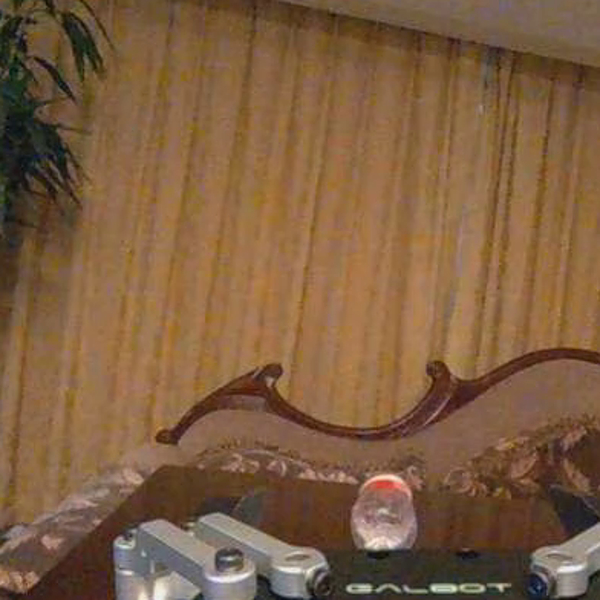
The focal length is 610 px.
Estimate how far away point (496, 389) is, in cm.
211.3
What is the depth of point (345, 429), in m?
2.055
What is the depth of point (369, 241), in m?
2.554
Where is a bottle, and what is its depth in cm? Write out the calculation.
Position in the image: (381, 515)
Opposite edges: (351, 512), (415, 512)
Apparent size = 415 - 351 = 64 px
True size: about 6.7 cm
Distance from the camera = focal length * true size / apparent size = 610 * 6.7 / 64 = 63.9 cm
